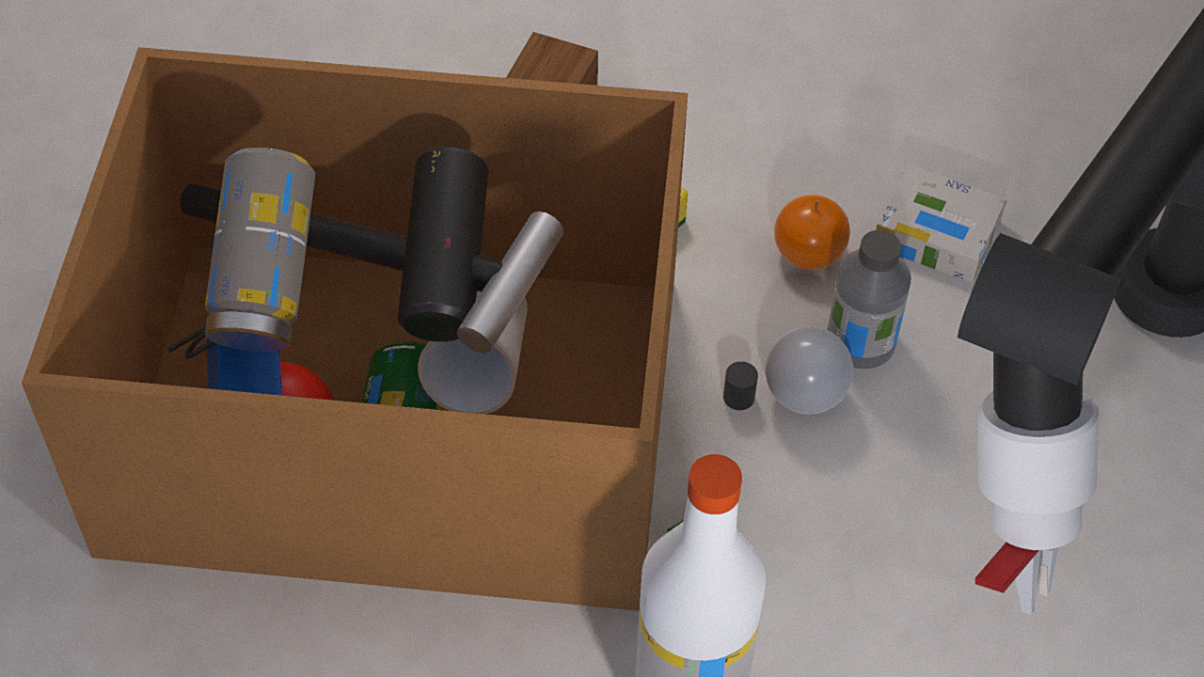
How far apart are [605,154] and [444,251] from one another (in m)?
0.17

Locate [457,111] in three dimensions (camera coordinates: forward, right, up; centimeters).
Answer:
(138.0, -10.5, 16.6)

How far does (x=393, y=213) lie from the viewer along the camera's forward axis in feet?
4.86

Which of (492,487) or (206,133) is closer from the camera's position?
(492,487)

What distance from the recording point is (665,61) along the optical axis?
1.68 m

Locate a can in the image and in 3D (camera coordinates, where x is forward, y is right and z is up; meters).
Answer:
(442, 243), at (1.309, -0.110, 0.066)

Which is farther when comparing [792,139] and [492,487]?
[792,139]

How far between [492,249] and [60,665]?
1.496 feet

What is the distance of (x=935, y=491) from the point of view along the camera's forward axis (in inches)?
55.72

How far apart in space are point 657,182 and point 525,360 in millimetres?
178

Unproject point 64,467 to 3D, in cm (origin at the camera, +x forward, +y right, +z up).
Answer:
(127.2, -36.2, -8.7)

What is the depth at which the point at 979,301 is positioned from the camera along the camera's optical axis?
1.11m

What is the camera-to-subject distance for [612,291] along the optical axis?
4.985 ft

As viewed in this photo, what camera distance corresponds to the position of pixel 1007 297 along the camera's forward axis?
1.11m

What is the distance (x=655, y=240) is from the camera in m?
1.48

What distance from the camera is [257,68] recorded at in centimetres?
136.4

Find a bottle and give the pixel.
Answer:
(702, 585)

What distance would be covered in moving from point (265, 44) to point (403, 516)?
0.58 meters

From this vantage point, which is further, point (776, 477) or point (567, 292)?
point (567, 292)
